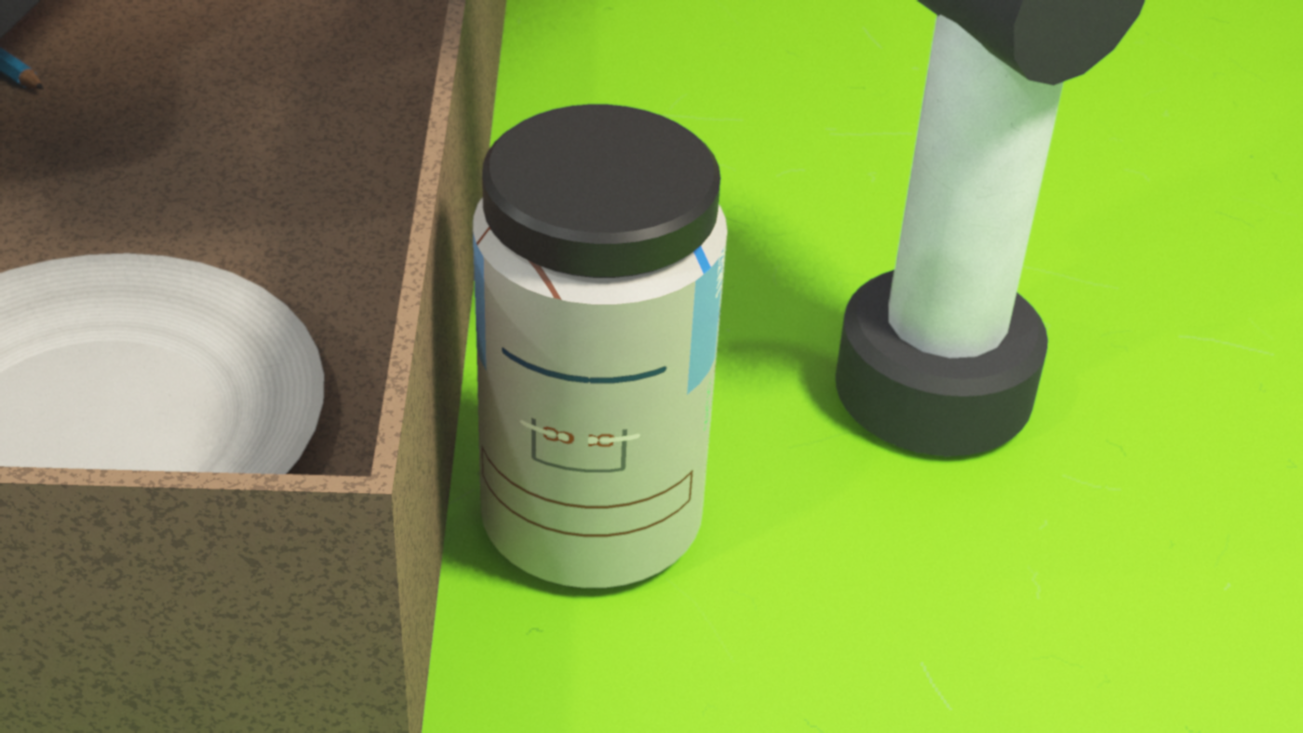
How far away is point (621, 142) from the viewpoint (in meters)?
0.502

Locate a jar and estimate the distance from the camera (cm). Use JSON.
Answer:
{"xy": [596, 340], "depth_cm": 48.8}

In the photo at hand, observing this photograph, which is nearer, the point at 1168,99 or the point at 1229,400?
the point at 1229,400

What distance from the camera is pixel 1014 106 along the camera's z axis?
1.752 feet

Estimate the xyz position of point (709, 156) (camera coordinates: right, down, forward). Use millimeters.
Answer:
(16, -58, 499)

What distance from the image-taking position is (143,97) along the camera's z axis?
752 millimetres

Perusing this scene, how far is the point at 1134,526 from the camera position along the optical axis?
59.2cm

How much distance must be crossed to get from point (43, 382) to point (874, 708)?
29.8 centimetres

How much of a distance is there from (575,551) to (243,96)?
0.309 meters

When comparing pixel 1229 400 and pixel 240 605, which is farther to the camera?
pixel 1229 400

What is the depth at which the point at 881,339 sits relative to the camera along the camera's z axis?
60.3cm

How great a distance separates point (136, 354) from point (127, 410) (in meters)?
0.029

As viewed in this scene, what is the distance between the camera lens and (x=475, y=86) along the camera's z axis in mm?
647

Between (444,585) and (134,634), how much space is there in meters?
0.125

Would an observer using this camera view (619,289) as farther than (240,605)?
Yes

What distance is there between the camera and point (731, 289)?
0.676 meters

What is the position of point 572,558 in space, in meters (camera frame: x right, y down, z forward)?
(-0.024, 0.058, 0.545)

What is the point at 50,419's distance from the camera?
59.8 centimetres
